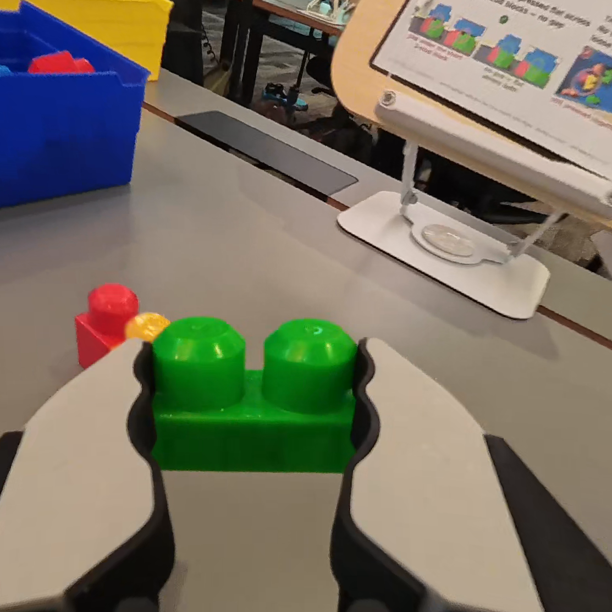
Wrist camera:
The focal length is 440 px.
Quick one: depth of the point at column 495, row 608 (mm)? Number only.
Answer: 58
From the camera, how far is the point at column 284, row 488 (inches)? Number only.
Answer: 9.3
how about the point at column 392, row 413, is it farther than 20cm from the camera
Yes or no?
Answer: no
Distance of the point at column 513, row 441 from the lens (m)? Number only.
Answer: 0.323
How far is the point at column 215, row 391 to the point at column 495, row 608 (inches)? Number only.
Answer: 3.1
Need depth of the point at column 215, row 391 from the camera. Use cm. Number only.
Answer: 11.6
